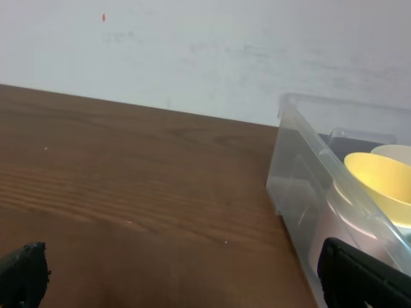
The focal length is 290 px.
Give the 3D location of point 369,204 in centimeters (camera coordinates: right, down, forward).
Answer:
(10.9, 3.4, 20.1)

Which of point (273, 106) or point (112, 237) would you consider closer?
point (112, 237)

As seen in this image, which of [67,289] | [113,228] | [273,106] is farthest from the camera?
[273,106]

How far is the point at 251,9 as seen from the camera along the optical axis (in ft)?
1.709

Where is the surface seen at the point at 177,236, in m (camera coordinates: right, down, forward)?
(-0.032, 0.093, 0.321)

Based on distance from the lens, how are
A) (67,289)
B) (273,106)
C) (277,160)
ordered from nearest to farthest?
(67,289) → (277,160) → (273,106)

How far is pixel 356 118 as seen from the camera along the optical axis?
1.301ft

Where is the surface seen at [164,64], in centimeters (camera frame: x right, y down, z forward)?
(-8.3, -18.0, 56.9)

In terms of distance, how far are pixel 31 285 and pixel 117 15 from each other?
547mm

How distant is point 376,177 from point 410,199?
0.096 feet

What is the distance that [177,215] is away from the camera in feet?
1.147

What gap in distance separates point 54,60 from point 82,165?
29.9 cm

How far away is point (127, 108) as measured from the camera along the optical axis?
23.37 inches

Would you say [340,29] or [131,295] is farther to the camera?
[340,29]

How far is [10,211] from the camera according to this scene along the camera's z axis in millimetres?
301

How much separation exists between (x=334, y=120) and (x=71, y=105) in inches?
18.69

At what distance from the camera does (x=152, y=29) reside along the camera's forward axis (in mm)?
535

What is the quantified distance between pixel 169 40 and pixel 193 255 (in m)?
0.412

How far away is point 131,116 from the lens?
1.847ft

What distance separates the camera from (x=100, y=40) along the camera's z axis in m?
0.544

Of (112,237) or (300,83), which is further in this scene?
(300,83)

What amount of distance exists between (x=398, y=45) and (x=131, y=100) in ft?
1.718

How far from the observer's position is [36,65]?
56.8 cm
